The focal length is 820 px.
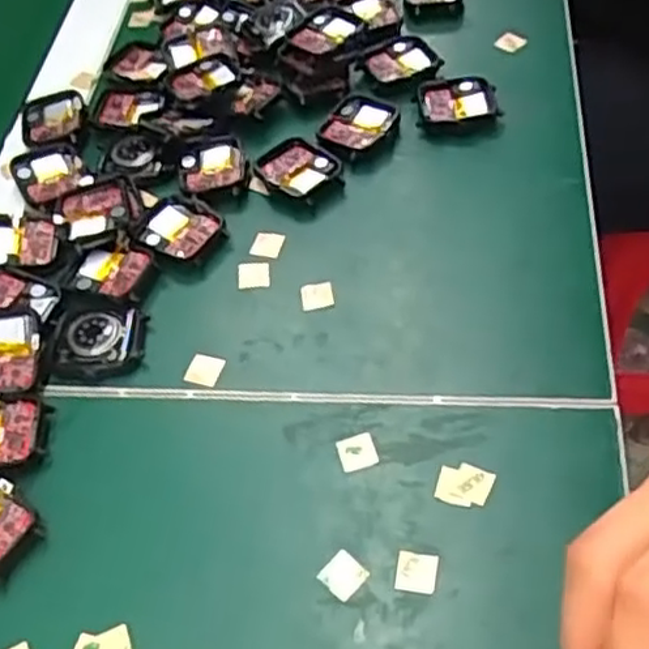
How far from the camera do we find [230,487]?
351 mm

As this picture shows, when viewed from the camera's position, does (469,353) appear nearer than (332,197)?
Yes

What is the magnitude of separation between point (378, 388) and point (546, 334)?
85mm

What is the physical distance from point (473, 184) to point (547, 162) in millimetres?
45

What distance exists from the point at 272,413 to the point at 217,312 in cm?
6.6

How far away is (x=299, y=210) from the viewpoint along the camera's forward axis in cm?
44.0

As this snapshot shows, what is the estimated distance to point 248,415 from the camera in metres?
0.371

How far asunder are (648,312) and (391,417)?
1.112 m

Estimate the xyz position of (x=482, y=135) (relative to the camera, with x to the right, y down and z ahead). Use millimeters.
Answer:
(91, -108, 471)

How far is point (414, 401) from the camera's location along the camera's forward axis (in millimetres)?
366

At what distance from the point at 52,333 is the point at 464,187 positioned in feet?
0.747

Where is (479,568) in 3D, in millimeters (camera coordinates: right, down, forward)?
(61, 96, 315)

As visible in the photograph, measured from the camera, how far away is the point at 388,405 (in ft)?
1.202

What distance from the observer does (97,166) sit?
476 mm

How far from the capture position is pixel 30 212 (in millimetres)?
453

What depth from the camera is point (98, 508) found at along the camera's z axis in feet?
1.148

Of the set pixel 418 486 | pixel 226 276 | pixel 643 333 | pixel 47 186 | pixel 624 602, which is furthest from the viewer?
pixel 643 333

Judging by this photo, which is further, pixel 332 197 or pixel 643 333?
pixel 643 333

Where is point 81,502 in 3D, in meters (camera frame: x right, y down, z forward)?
(-0.103, 0.076, 0.351)

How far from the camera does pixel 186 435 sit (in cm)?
36.8

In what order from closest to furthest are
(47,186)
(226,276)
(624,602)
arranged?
(624,602) < (226,276) < (47,186)

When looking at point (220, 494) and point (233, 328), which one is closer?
point (220, 494)

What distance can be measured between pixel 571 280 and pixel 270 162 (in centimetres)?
17.5
